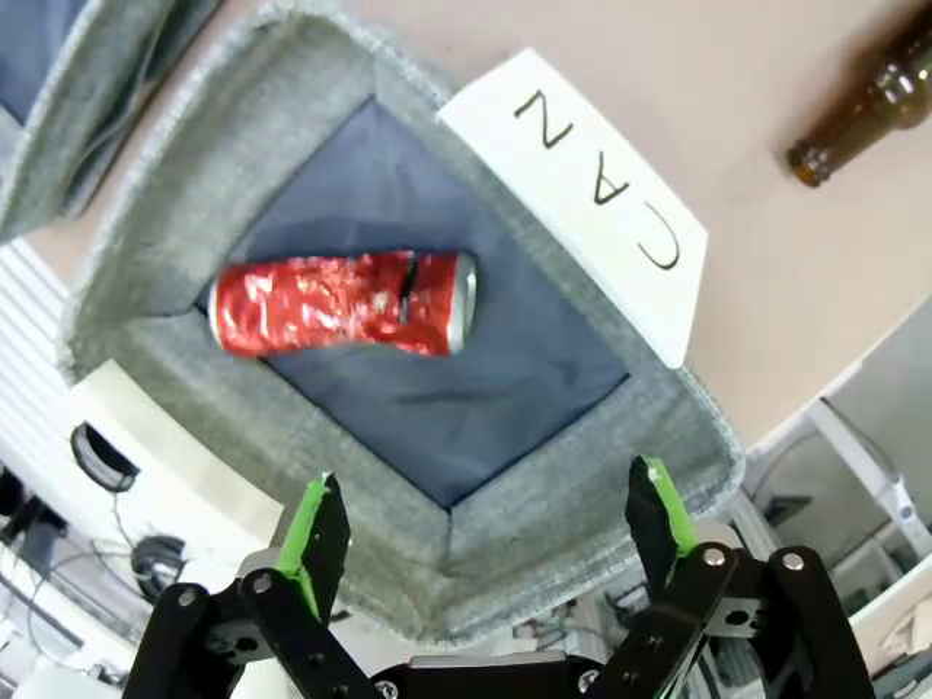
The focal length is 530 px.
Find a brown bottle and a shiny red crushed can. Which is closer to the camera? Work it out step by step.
Brown bottle: pixel (820, 153), depth ≈ 21.6 cm
Shiny red crushed can: pixel (405, 299), depth ≈ 25.0 cm
Compare the depths: 21.6 < 25.0
Answer: brown bottle
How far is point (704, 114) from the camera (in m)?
0.243
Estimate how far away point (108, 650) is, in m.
0.581
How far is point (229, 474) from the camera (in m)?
0.271
